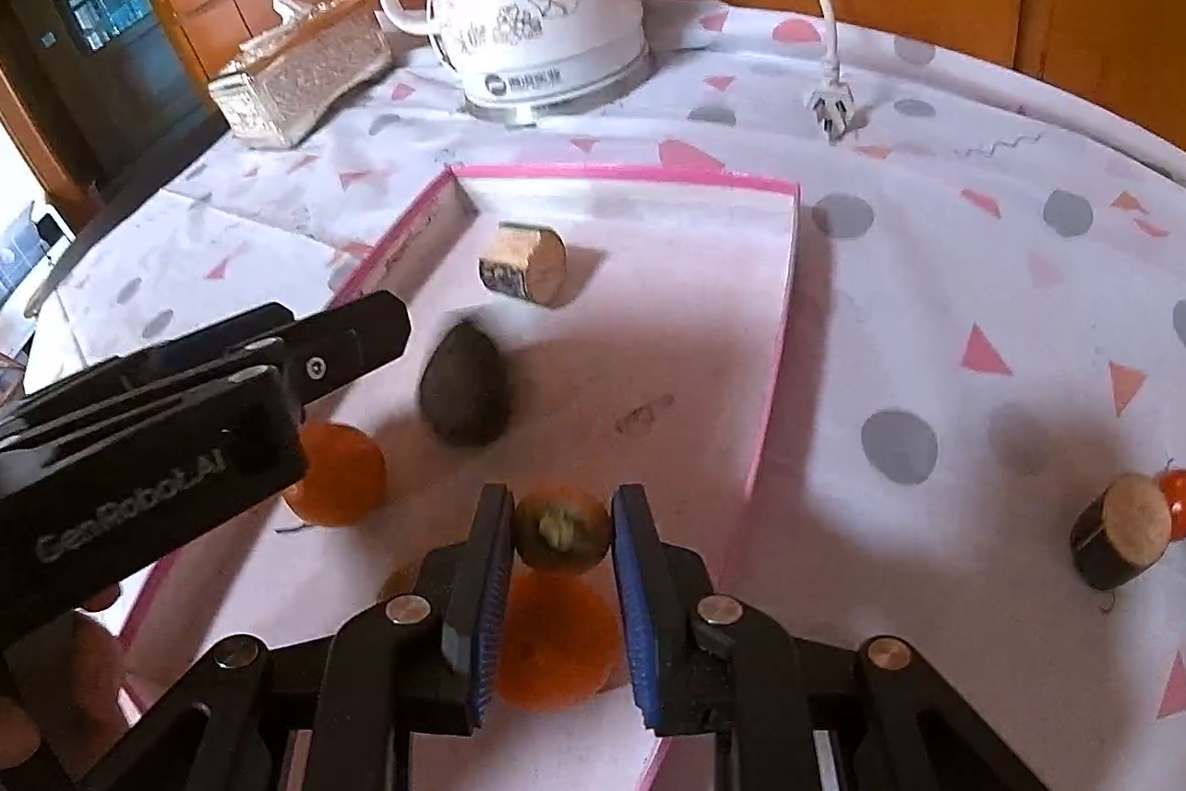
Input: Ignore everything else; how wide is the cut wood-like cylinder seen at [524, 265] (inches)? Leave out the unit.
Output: 1.4
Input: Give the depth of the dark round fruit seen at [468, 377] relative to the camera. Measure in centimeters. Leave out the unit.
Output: 20.0
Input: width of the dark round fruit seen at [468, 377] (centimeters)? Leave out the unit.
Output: 3.7
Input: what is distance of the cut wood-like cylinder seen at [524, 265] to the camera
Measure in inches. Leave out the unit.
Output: 8.9
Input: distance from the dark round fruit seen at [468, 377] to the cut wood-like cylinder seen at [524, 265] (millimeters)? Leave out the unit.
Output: 54
